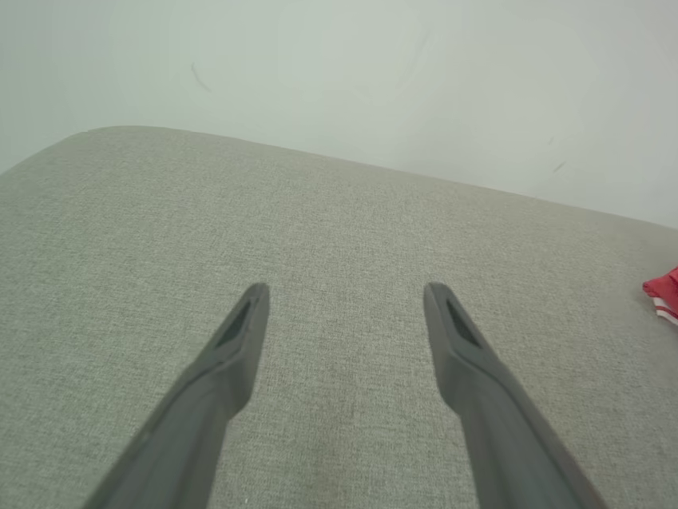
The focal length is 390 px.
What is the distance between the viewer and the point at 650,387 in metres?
0.231

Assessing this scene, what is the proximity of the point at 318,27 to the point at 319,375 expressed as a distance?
49.2cm

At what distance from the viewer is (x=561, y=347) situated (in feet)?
0.793

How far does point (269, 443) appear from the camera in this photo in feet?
0.577

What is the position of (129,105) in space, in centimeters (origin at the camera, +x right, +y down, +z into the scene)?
(-32.6, -23.2, 59.9)

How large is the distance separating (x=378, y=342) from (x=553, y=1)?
529mm

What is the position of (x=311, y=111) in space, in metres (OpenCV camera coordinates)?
(-0.043, -0.217, 0.588)

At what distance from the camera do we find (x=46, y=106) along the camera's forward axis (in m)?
0.607

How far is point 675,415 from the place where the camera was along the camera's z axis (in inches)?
8.59

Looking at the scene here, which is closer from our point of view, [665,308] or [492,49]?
[665,308]

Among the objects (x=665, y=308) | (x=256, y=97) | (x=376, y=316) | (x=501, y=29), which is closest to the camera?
(x=376, y=316)

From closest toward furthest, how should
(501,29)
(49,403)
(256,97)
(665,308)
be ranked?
(49,403) < (665,308) < (501,29) < (256,97)

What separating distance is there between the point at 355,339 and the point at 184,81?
0.524m

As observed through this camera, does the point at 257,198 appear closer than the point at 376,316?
No

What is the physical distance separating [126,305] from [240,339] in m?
0.167

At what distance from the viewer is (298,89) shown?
0.571m

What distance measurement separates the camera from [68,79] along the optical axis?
1.909 ft

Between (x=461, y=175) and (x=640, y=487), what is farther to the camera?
(x=461, y=175)

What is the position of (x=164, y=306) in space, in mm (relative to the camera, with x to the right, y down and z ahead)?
(-100, 30, 222)

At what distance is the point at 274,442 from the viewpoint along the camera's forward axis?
17.6 cm

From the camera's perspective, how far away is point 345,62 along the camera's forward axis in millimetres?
547

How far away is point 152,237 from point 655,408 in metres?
0.334

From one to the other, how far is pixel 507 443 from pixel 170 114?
66.3 centimetres
